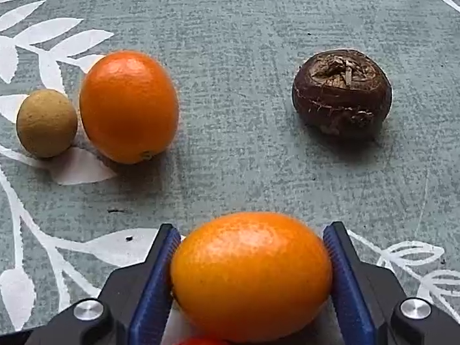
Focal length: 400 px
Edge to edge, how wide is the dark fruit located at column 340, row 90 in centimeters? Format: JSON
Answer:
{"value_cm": 3.8}
